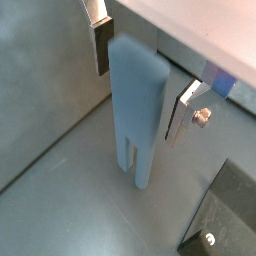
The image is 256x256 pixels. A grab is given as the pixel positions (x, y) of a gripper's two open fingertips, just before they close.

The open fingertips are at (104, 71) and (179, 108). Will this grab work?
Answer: Yes

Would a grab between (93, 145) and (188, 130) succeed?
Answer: No

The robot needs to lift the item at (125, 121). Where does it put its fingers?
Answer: [[93, 99], [175, 89]]

